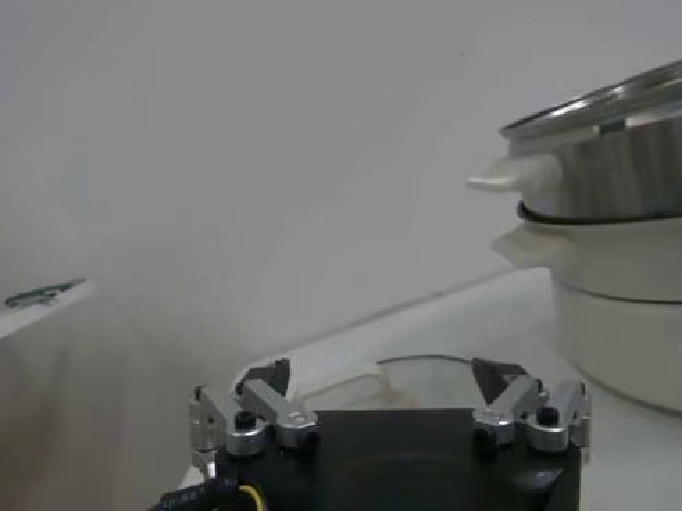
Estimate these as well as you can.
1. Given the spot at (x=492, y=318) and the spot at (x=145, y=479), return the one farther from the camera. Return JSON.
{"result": "spot at (x=145, y=479)"}
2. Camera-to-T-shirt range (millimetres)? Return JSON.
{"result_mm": null}
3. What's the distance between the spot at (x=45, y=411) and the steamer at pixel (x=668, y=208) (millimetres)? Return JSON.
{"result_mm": 902}
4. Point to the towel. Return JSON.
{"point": null}
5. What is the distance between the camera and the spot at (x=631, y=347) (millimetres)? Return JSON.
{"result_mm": 298}
